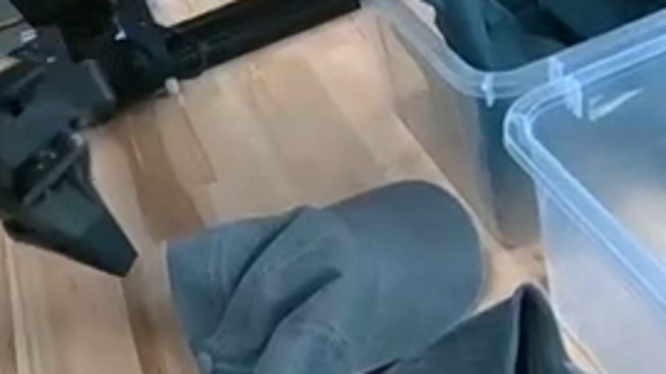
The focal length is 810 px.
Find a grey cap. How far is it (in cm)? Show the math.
Position in the image: (320, 291)
Endpoints: (196, 353), (482, 284)
Span in the image = √((482 - 196)² + (353 - 284)²) = 294 px
Real span ≈ 19.3 cm
Depth = focal length · real span / span in the image = 810 · 19.3 / 294 = 53.2 cm
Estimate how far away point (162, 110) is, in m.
0.772
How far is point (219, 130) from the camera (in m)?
0.728
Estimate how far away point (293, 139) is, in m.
0.693
